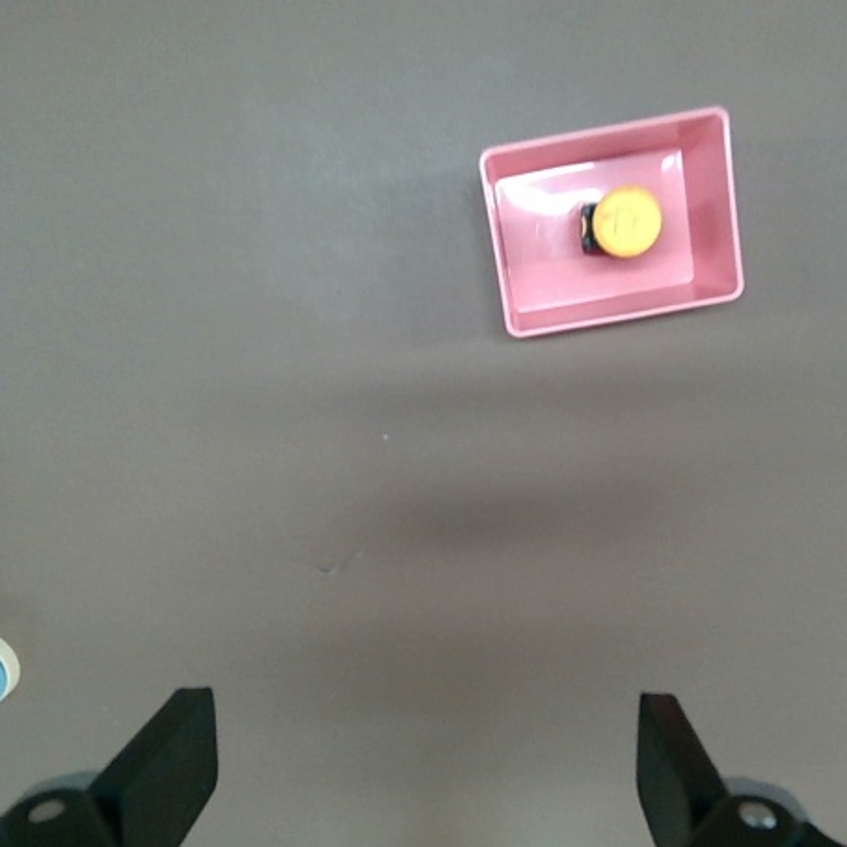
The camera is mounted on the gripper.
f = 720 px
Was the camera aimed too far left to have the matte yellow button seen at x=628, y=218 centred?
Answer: yes
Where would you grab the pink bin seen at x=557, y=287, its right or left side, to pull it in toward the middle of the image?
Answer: left
